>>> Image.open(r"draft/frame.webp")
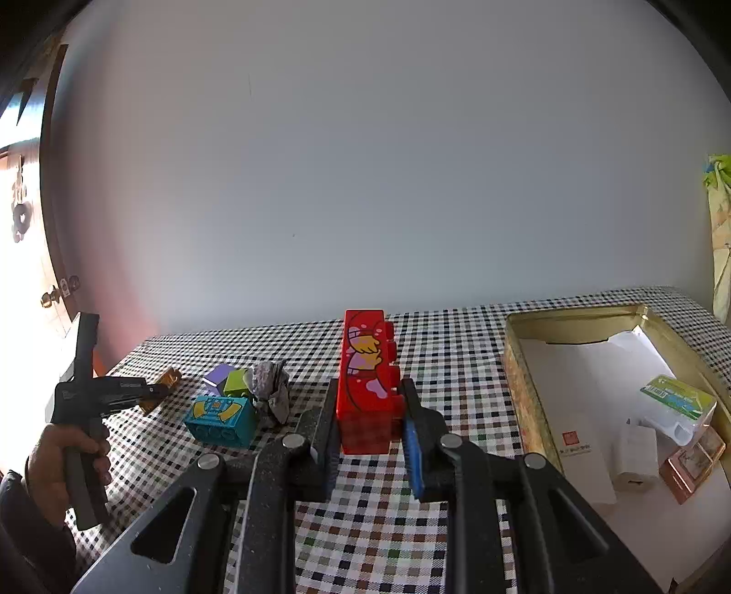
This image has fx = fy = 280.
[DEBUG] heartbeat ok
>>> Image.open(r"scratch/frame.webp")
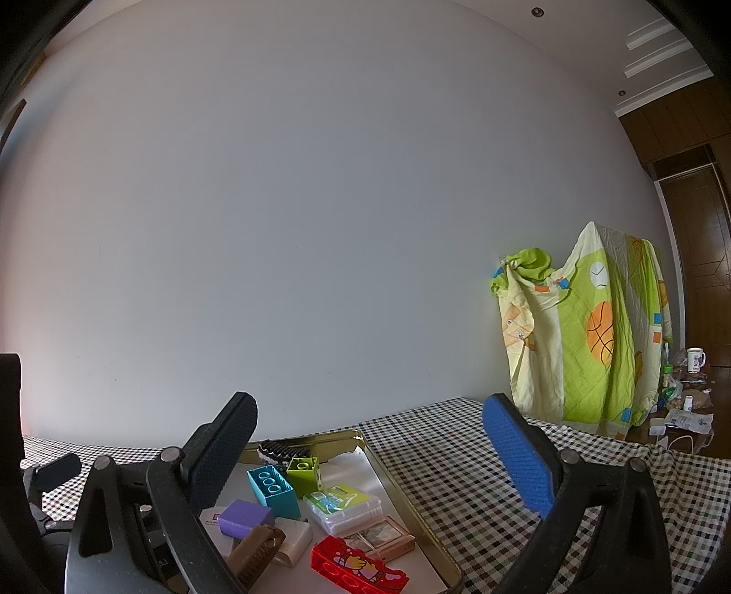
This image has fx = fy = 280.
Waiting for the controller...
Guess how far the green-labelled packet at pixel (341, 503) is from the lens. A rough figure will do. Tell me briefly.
Approximately 20cm.

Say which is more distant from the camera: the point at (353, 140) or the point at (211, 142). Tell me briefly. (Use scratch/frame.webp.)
I think the point at (353, 140).

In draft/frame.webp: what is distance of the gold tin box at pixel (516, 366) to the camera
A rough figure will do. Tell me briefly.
Approximately 21cm.

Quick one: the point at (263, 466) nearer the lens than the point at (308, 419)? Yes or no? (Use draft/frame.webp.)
Yes

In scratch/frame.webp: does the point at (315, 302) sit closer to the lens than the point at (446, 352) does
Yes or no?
Yes

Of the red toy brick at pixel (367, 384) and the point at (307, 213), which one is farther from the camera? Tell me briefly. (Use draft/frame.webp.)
The point at (307, 213) is more distant.

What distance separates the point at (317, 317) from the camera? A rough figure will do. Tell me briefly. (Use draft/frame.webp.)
The depth is 45cm.

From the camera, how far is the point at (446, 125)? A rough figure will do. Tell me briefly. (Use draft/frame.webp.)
Approximately 30cm.

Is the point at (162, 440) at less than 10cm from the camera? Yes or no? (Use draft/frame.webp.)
No

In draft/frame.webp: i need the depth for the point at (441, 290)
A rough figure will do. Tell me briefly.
Its depth is about 41cm.

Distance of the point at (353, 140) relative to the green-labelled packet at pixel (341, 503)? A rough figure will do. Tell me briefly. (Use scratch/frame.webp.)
Straight line: 65cm.

